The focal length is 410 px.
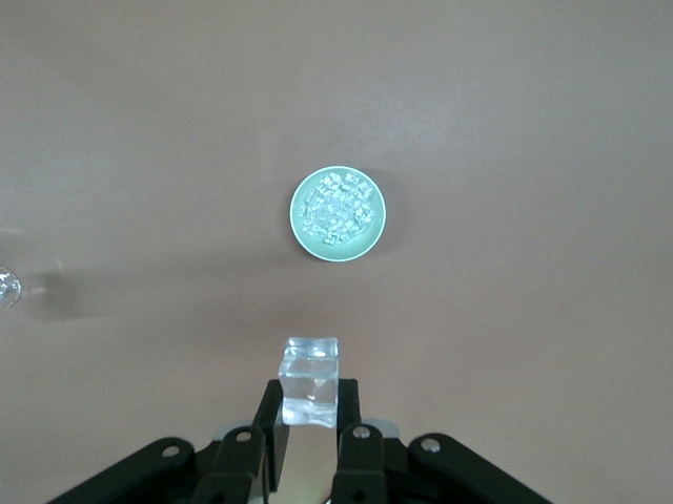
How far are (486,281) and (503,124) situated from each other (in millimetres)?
240

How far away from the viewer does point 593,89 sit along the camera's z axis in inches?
23.22

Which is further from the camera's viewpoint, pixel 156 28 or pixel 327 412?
pixel 156 28

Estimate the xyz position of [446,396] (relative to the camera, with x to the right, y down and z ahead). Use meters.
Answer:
(0.179, 0.239, 0.677)

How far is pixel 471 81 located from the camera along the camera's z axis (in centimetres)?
58.9

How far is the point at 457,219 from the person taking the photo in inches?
24.60

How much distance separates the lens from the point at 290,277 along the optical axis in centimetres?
64.2

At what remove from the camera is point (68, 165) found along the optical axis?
0.614 metres

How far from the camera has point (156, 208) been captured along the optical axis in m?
0.625

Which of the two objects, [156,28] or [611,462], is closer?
[156,28]

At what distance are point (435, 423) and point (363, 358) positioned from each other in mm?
172

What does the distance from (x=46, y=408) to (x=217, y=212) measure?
1.495ft

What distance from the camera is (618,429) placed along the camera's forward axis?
0.687m

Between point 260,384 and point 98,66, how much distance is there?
0.547 meters

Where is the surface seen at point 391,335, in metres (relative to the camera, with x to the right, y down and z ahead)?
(0.085, 0.132, 0.659)

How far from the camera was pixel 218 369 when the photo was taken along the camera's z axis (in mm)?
671

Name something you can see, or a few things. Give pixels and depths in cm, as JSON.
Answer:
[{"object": "bowl", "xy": [337, 213], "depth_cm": 60.0}]

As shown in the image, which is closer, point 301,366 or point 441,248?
point 301,366
